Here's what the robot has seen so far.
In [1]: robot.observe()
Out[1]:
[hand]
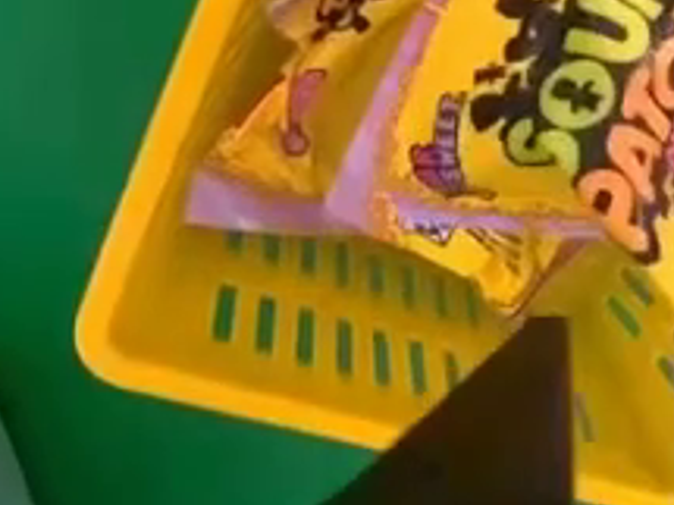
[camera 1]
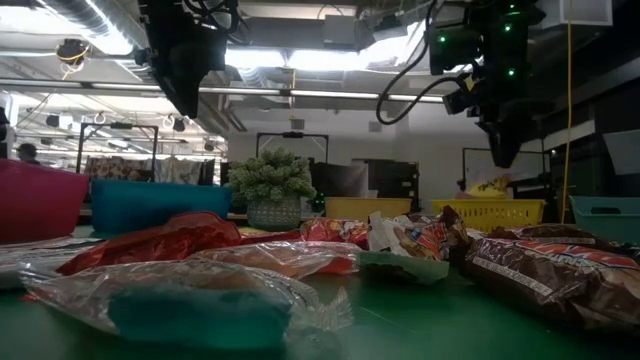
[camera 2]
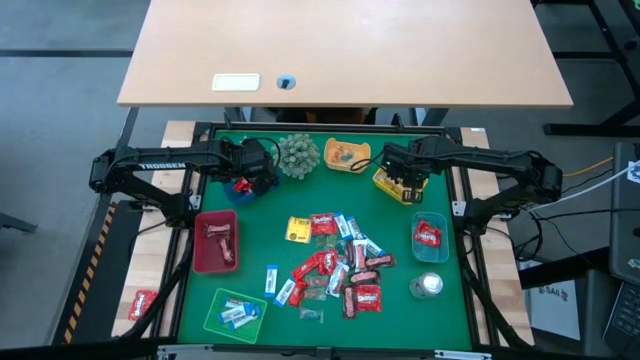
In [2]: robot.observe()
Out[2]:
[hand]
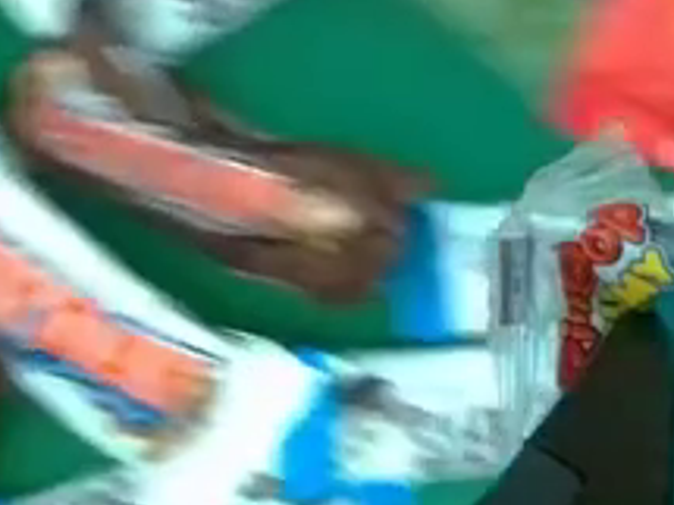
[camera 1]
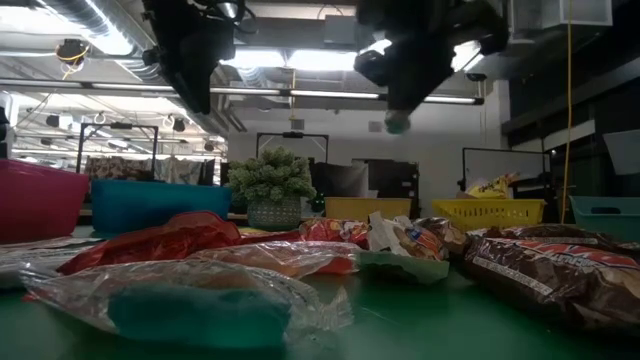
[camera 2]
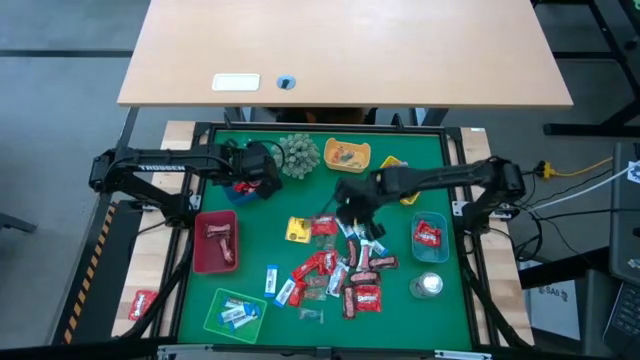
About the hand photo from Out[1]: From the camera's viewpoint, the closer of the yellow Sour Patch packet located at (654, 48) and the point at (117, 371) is the yellow Sour Patch packet located at (654, 48).
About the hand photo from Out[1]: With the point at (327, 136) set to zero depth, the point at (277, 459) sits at 7.5 centimetres.
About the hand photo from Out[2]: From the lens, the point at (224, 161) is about 21.2 centimetres away.
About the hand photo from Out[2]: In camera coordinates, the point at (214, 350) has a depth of 22.8 centimetres.
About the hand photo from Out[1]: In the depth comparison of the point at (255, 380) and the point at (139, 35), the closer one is the point at (255, 380).
